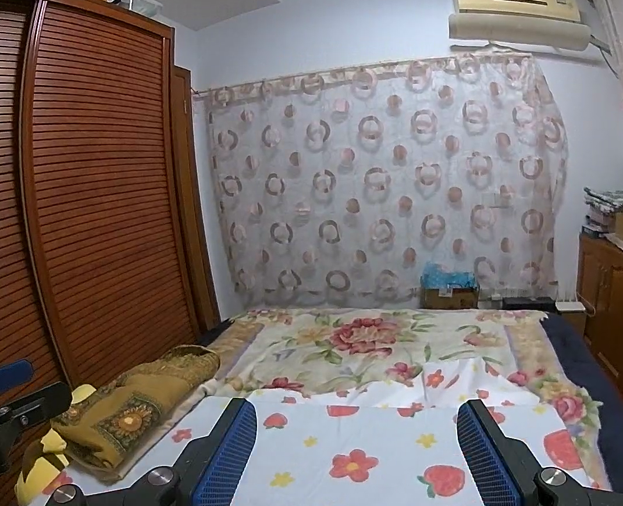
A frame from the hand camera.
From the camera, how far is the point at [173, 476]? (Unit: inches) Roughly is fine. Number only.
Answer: 3
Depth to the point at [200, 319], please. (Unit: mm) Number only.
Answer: 1462
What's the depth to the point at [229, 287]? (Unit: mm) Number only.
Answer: 2404
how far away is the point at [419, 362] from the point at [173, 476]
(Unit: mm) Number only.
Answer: 1061
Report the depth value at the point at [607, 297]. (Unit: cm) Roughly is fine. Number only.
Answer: 139
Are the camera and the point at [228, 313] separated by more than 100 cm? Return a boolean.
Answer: True
